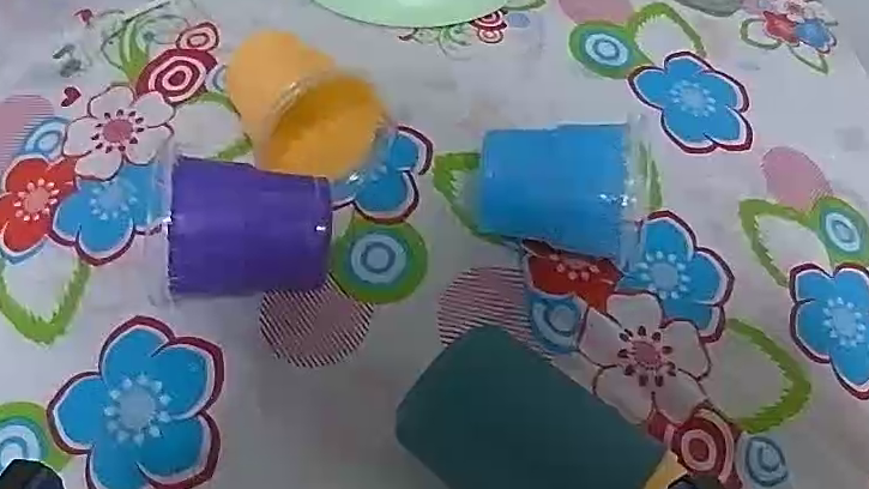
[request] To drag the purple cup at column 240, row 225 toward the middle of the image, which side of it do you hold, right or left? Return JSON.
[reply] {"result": "right"}
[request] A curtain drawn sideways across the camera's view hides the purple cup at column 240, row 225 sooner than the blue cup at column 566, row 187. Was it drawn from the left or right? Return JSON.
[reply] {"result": "left"}
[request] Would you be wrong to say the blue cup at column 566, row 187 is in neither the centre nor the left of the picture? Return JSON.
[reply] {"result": "no"}
